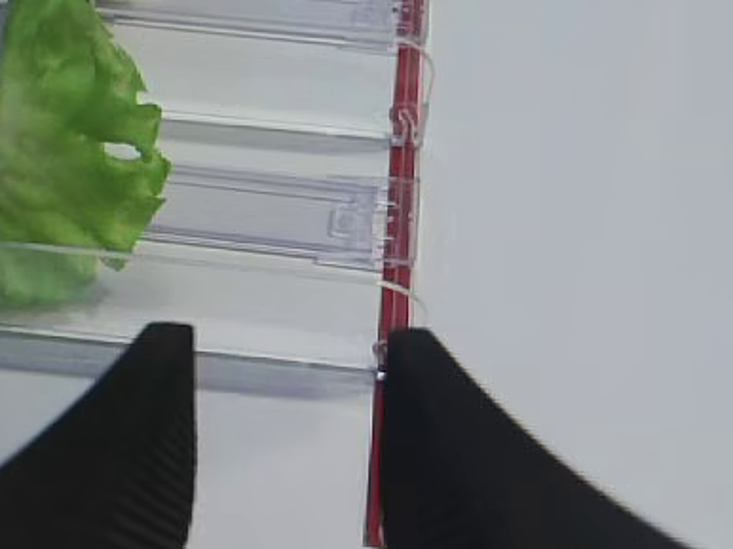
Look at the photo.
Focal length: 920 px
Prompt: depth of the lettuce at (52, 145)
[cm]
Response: 28.9 cm

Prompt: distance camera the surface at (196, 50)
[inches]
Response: 15.8 in

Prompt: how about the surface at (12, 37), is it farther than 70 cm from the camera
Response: nope

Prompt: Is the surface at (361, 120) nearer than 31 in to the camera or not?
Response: yep

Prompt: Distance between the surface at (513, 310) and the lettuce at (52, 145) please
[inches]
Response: 6.7 in

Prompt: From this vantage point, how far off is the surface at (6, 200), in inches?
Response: 11.7 in

